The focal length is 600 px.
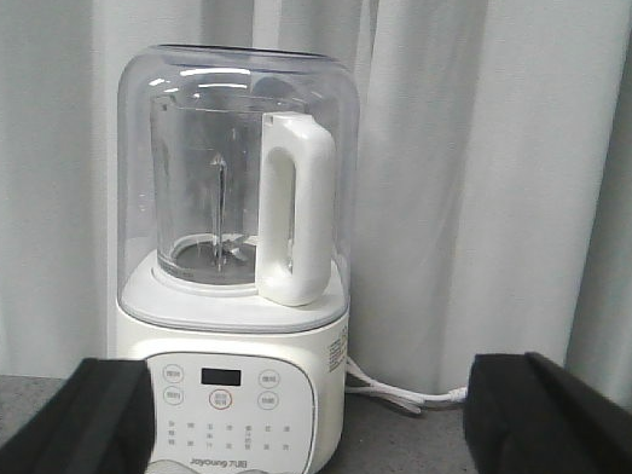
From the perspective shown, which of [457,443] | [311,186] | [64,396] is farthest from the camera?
[457,443]

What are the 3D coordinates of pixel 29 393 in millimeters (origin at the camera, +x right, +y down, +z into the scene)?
(-307, 168, 644)

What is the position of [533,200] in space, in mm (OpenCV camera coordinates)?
(226, -38, 624)

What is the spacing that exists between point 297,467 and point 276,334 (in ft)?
0.369

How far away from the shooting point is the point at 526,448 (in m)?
0.083

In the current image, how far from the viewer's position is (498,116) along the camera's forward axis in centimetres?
61.3

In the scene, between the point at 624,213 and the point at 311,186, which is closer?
the point at 311,186

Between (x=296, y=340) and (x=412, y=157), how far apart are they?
246 mm

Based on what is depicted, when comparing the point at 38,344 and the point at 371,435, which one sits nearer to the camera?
the point at 371,435

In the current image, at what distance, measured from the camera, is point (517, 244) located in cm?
63.7

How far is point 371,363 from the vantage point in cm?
67.1

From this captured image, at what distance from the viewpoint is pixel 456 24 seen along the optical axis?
0.583 meters

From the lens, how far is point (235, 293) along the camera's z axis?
0.491 meters

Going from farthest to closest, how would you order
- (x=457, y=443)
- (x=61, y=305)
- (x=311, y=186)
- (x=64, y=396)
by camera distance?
(x=61, y=305), (x=457, y=443), (x=311, y=186), (x=64, y=396)

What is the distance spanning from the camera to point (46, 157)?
60.9 centimetres

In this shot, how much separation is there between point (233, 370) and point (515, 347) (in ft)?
1.153

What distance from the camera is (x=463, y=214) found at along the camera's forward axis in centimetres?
64.1

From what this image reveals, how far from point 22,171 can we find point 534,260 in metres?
0.536

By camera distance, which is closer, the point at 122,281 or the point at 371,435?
the point at 122,281

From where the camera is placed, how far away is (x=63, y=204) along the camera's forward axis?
62.8 centimetres

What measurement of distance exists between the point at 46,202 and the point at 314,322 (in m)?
0.333

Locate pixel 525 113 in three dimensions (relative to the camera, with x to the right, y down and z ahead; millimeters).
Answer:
(211, -125, 606)

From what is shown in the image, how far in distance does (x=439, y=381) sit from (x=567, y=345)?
5.67 inches
